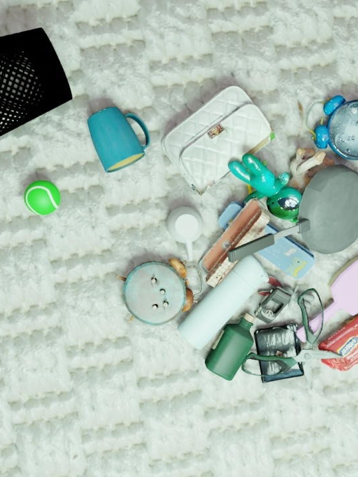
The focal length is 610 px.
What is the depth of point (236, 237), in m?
1.138
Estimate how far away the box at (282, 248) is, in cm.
119.7
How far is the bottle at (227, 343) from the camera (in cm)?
120.2
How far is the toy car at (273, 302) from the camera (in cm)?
120.3
